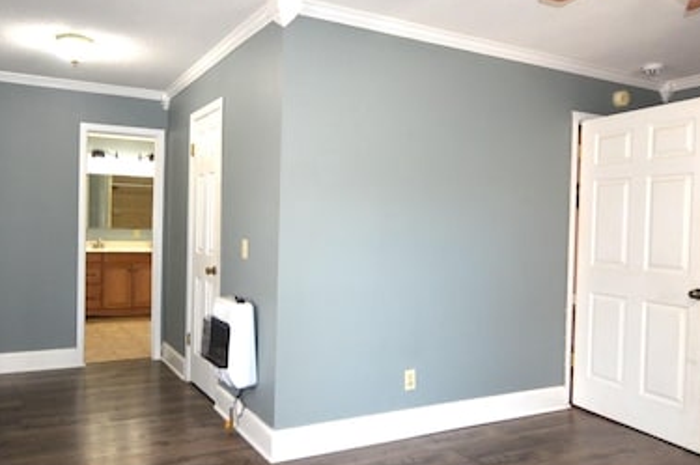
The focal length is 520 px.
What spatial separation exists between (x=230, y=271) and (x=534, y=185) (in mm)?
2167

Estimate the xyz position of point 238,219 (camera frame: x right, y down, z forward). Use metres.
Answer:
(-0.73, -0.08, 3.27)

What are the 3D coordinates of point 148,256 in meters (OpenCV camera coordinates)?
(-2.60, 0.31, 6.42)

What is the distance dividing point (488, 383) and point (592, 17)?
230cm

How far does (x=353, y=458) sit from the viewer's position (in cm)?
294

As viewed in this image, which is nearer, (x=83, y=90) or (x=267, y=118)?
(x=267, y=118)

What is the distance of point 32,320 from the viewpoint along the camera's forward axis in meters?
4.15

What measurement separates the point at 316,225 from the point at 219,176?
3.31ft

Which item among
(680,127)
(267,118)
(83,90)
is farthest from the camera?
(83,90)

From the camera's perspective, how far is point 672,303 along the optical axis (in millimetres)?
3467

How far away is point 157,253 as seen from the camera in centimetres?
468

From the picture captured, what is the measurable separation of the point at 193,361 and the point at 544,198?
9.39 ft

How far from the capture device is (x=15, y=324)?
13.4ft

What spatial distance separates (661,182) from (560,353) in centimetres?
133

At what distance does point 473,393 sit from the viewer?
140 inches

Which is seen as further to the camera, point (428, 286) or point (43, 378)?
point (43, 378)

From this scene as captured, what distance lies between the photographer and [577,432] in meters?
3.56

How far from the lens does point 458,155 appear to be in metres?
3.45

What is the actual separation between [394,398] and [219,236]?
155cm

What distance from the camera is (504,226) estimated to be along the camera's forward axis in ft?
12.0

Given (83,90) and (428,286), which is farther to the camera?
(83,90)

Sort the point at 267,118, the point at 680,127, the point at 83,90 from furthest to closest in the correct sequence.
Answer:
the point at 83,90 → the point at 680,127 → the point at 267,118

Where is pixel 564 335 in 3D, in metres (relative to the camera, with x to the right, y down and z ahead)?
(1.50, 0.73, 4.00)
